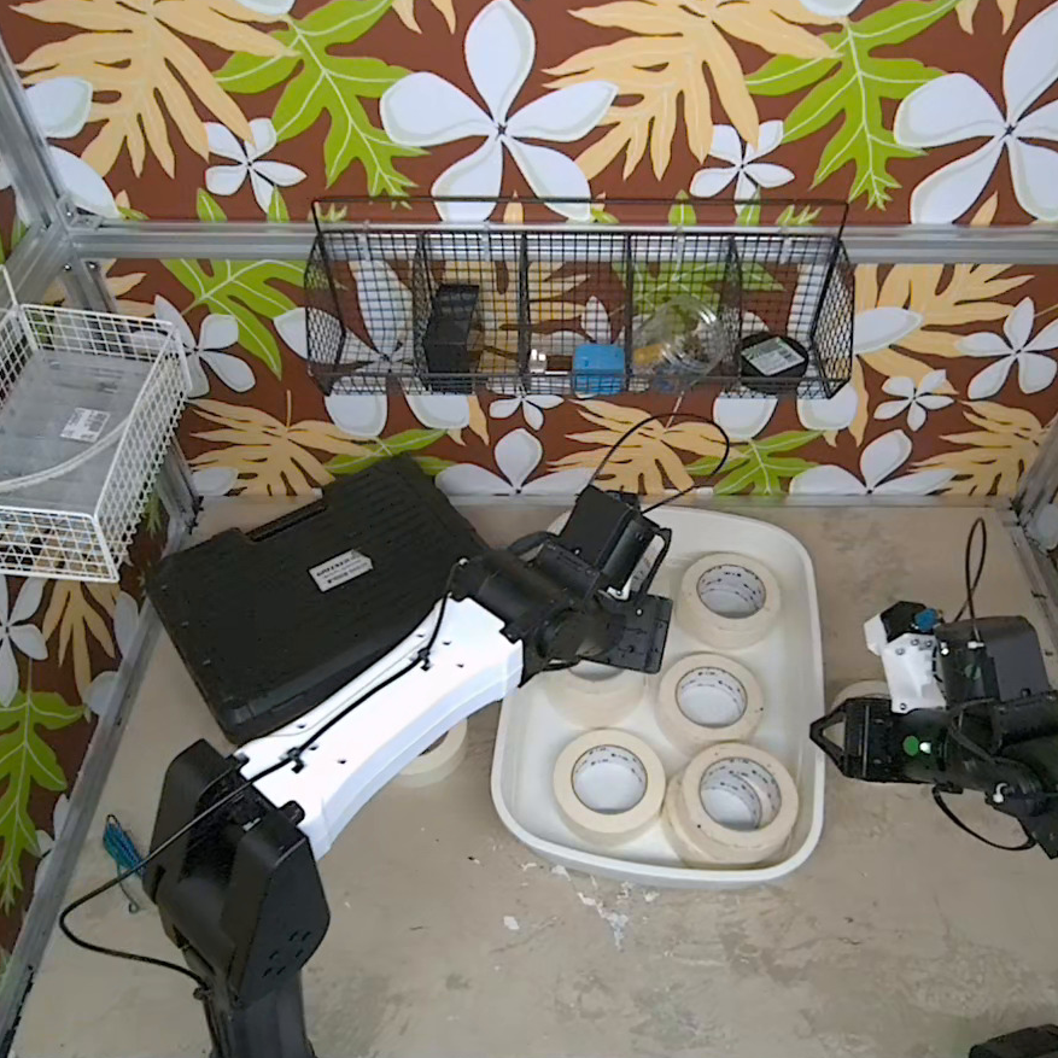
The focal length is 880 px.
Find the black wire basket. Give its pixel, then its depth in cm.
(754, 298), 100.4 cm
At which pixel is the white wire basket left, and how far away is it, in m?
(42, 440), 0.802 m
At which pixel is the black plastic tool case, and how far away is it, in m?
(361, 561), 1.068 m
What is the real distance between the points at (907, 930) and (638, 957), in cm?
26.6
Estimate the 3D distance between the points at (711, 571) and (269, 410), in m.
0.61
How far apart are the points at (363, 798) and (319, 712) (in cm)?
5.6
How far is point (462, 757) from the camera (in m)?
0.97
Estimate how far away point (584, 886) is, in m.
0.89
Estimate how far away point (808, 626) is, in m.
0.99
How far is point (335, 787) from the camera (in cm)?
47.7
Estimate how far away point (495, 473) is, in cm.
124.8
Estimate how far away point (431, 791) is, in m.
0.95
